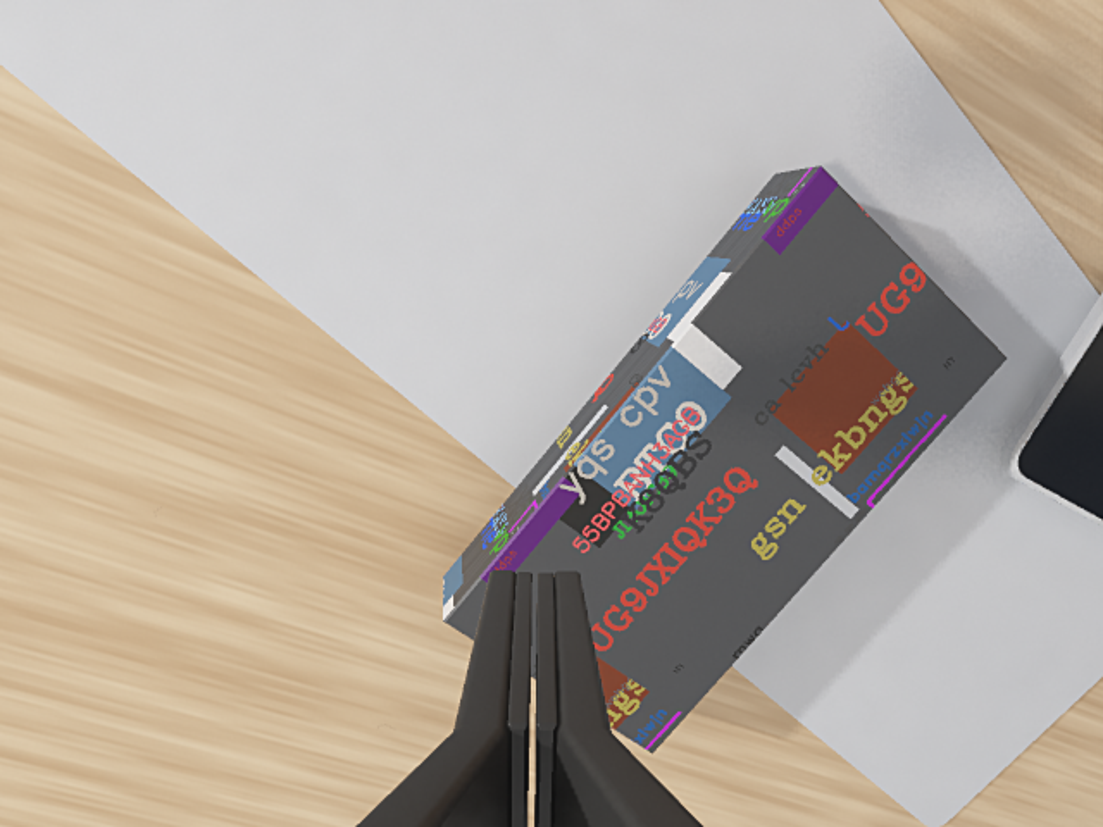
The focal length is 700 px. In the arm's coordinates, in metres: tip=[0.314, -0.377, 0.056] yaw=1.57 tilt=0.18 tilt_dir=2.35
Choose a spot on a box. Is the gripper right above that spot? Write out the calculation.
Box: at (735, 447)
Going straight down, the gripper lands at: (484, 405)
Error right in the picture ≈ 0.080 m
Error up in the picture ≈ -0.007 m
Picture right, in the arm's axes = (cos(yaw), sin(yaw)) = (cos(1.57), sin(1.57)) = (0.001, 1.000)
Picture up, in the arm's axes = (-sin(yaw), cos(yaw)) = (-1.000, 0.001)
Move = error right × picture right + error up × picture up = 0.080 × (0.001, 1.000) + (-0.007) × (-1.000, 0.001) = (0.007, 0.080) m
Goal = tip + move = (0.314, -0.377) + (0.007, 0.080) = (0.321, -0.297) m
Length of the move = √(0.007² + 0.080²) = 0.080 m
Lined up (within 0.02 m)? 0.080 ≥ 0.02, so no
